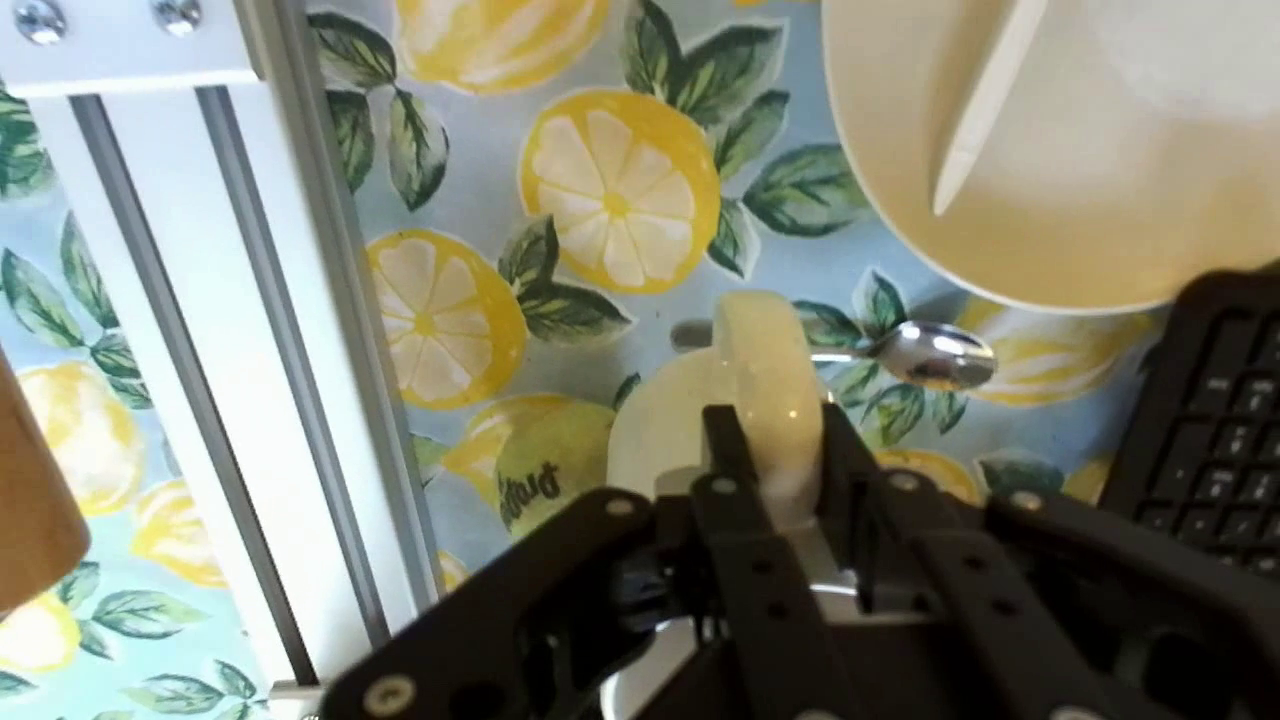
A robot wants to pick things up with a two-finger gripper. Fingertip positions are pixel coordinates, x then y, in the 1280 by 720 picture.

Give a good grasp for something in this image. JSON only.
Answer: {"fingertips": [[856, 287], [1014, 399]]}

